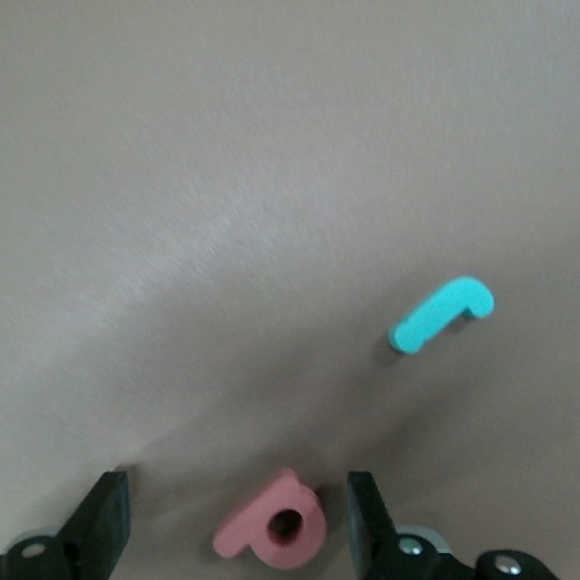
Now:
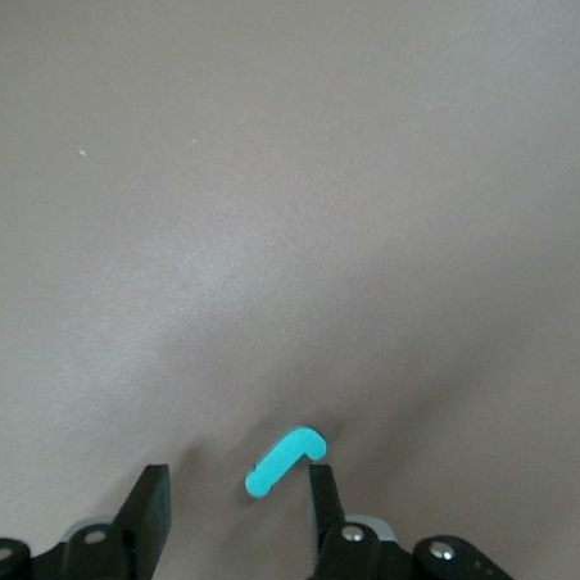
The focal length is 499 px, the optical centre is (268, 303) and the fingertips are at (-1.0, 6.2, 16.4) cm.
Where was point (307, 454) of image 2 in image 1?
[470, 309]
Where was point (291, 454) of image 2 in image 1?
[449, 309]
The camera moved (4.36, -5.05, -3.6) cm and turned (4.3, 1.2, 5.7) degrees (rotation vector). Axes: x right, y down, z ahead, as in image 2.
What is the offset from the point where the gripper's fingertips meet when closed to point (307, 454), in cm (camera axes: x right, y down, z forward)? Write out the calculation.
Same point in image 1: (470, 309)
Lens distortion: small
Corrected for the turn = (470, 309) rotated by (-4.3, -1.2, -5.7) degrees = (460, 327)
Parallax in x = 460 - 307 = 153 px
Pixels from centre = 460 - 268 = 192 px
Depth = (focal length × move right - pixels from centre × move ahead) / parallax = (499 × 4.36 - 192 × (-3.6)) / 153 = (2175.64 - (-691.2)) / 153 = 2866.84 / 153 = 18.7 cm
Right of the camera = (x - centre x) × depth / focal length = (307 - 268) × 18.7 / 499 = 1.5 cm
Down from the camera = (y - centre y) × depth / focal length = (454 - 303) × 18.7 / 499 = 5.7 cm
Offset = (right, down, depth) - fingertips = (1.5, 5.7, 18.7) - (-1.0, 6.2, 16.4) = (2.5, -0.5, 2.3) cm
If I closed now, would that point be between the fingertips? no
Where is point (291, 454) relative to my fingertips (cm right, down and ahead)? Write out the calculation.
Same point in image 1: (449, 309)
Lens distortion: small
Corrected for the turn = (449, 309) rotated by (-4.3, -1.2, -5.7) degrees = (439, 329)
Parallax in x = 439 - 291 = 148 px
Pixels from centre = 439 - 268 = 171 px
Depth = (focal length × move right - pixels from centre × move ahead) / parallax = (499 × 4.36 - 171 × (-3.6)) / 148 = (2175.64 - (-615.6)) / 148 = 2791.24 / 148 = 18.9 cm
Right of the camera = (x - centre x) × depth / focal length = (291 - 268) × 18.9 / 499 = 0.9 cm
Down from the camera = (y - centre y) × depth / focal length = (454 - 303) × 18.9 / 499 = 5.7 cm
Offset = (right, down, depth) - fingertips = (0.9, 5.7, 18.9) - (-1.0, 6.2, 16.4) = (1.9, -0.5, 2.5) cm
If I closed now, would that point be between the fingertips? no
